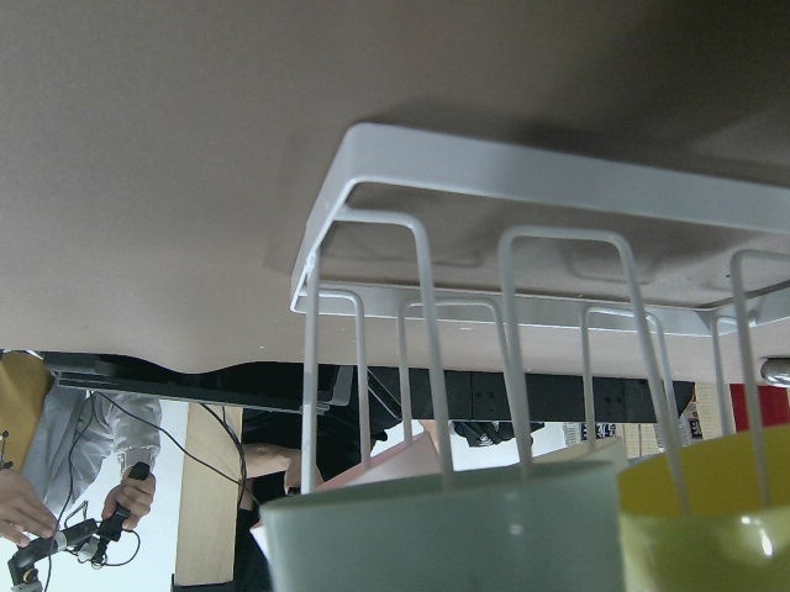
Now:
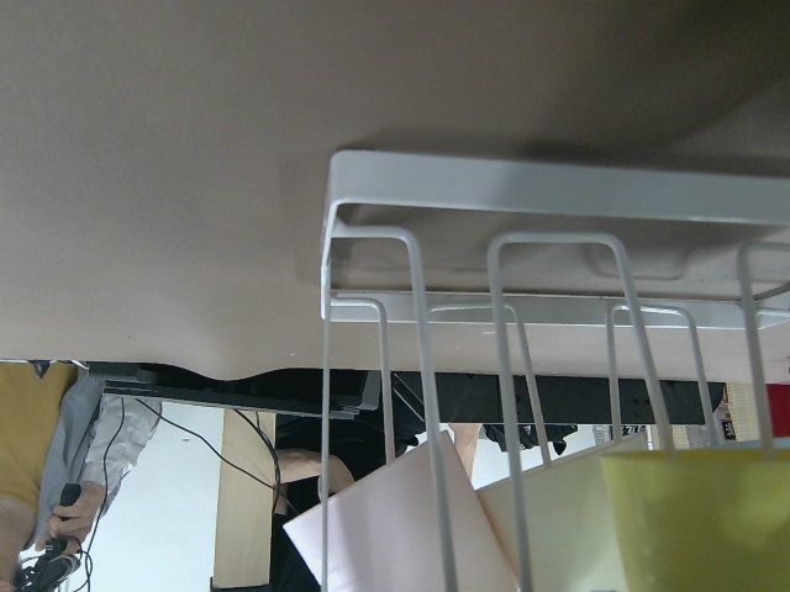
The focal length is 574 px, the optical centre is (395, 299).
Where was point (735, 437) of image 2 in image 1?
[701, 435]
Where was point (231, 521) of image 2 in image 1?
[194, 517]
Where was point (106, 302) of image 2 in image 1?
[59, 288]
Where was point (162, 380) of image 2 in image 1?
[122, 372]
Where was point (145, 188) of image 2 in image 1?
[98, 158]
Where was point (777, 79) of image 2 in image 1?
out of view
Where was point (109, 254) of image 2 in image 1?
[60, 234]
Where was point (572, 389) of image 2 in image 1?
[545, 386]
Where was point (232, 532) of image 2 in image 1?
[195, 528]
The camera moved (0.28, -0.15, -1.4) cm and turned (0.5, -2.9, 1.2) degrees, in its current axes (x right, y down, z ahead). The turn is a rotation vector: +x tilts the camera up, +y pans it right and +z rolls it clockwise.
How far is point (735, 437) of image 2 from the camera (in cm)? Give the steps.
Same point in image 1: (701, 435)
Lens distortion: small
Corrected for the turn = (701, 435) rotated by (-0.5, 2.9, -1.2) degrees = (743, 437)
Shift in x = 743 − 735 = 8 px, too small to triangulate
Depth by eye ≈ 78.4 cm
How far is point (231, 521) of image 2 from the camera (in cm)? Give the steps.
Same point in image 1: (194, 517)
Lens distortion: small
Corrected for the turn = (194, 517) rotated by (-0.5, 2.9, -1.2) degrees = (230, 523)
Shift in y = 523 − 521 = 2 px, too small to triangulate
Depth by eye ≈ 101.4 cm
